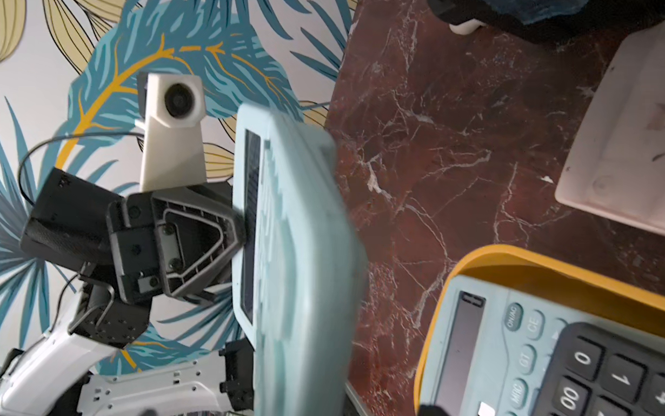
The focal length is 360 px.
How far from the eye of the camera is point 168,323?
753 mm

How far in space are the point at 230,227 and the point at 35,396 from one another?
37.2cm

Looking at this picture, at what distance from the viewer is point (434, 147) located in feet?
1.49

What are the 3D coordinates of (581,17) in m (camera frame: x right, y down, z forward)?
(0.184, -0.133, 0.305)

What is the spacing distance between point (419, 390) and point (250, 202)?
8.52 inches

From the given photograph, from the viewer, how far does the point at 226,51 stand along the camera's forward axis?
68.4 centimetres

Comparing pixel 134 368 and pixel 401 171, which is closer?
pixel 401 171

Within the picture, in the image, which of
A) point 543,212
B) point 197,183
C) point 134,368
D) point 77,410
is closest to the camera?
point 197,183

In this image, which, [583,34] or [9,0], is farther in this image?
[9,0]

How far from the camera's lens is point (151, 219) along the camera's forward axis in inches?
9.36

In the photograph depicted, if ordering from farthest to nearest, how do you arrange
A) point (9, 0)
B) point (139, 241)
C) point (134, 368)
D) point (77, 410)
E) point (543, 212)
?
point (134, 368) → point (9, 0) → point (77, 410) → point (543, 212) → point (139, 241)

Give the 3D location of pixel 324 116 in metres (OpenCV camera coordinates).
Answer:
(-0.024, -0.183, 0.798)

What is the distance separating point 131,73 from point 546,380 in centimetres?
70.0

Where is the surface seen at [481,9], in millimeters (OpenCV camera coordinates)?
(109, -138, 294)

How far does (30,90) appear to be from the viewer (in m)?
0.56

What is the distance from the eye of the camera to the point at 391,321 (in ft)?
1.49

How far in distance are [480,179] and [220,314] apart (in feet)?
2.07

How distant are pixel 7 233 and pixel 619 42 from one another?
33.88 inches

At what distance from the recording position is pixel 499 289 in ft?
0.91

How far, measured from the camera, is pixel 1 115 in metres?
0.55

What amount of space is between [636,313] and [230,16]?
2.285ft

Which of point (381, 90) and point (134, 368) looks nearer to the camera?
point (381, 90)

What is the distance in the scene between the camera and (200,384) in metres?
0.46
